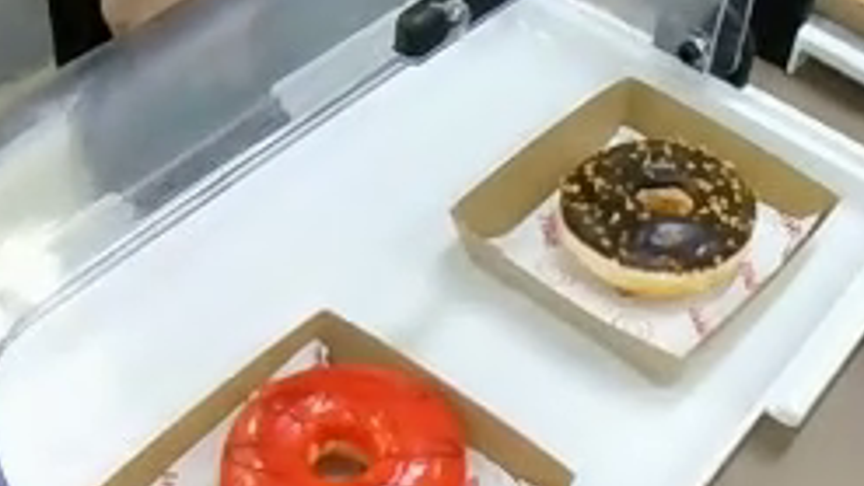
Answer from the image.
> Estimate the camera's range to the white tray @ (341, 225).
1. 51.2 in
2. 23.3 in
2
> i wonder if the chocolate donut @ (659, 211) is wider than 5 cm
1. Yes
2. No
1
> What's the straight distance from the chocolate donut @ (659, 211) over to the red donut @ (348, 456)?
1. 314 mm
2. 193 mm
2
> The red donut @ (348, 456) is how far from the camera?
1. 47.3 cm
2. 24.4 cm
1
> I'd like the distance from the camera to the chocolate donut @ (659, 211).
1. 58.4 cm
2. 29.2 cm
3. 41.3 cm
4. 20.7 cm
1
